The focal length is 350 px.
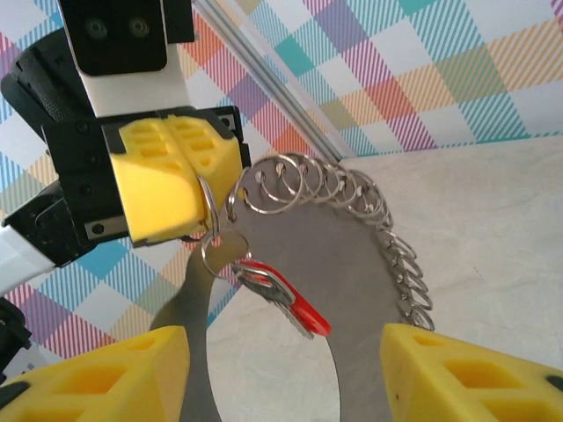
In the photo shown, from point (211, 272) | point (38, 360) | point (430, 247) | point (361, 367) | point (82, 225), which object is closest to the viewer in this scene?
point (211, 272)

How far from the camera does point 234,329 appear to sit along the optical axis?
0.737 m

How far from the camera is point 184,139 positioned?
14.2 cm

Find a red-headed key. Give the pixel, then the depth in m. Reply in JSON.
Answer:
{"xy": [295, 303], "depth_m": 0.134}

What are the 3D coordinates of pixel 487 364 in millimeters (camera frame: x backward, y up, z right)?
(-69, -31, 42)

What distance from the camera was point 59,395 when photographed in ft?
0.200

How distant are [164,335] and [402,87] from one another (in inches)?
27.14

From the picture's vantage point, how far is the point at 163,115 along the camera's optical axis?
0.547 ft

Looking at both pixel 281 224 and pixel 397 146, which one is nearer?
pixel 281 224

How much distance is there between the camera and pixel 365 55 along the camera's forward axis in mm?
658

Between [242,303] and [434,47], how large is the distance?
0.627 meters

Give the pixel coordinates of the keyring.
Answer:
[406,265]

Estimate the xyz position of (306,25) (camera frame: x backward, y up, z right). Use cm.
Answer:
(-69.4, 37.6, 5.9)

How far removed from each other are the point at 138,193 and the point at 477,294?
1.427 ft

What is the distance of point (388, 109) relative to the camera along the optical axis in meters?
0.729

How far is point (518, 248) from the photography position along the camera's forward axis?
16.86 inches

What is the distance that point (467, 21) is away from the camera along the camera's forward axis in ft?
1.604

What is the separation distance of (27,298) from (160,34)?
2.476 ft

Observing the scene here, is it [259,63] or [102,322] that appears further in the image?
[259,63]
